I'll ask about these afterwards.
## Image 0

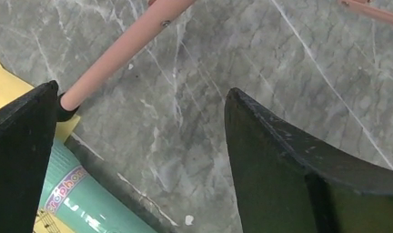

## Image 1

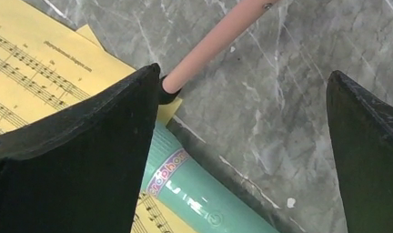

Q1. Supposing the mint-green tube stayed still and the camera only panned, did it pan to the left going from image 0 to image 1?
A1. yes

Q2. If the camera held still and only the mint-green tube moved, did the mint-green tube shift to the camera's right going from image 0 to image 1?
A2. yes

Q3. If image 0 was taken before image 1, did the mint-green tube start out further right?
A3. no

